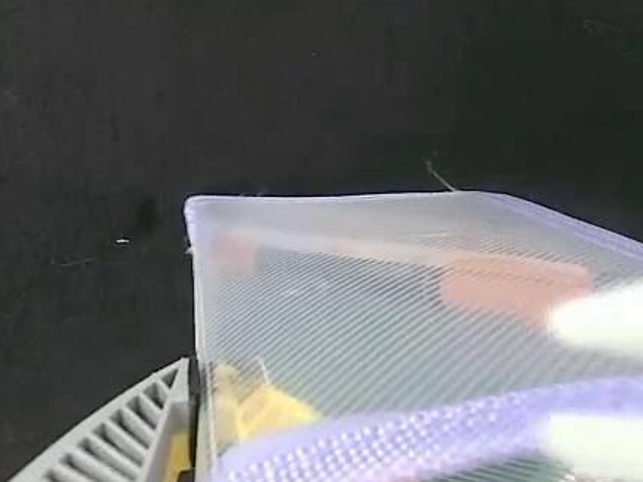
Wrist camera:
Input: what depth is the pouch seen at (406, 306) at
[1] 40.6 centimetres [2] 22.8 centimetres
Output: 2
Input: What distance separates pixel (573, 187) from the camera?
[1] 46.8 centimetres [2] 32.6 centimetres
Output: 2
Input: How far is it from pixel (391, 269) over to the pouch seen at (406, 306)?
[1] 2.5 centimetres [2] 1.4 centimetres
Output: 1
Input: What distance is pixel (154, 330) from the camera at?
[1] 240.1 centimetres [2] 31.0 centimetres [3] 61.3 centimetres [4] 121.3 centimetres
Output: 2
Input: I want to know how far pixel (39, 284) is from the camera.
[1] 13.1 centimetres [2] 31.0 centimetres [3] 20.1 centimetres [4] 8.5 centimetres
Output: 2
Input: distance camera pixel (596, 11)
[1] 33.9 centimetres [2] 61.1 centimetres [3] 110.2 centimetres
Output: 1
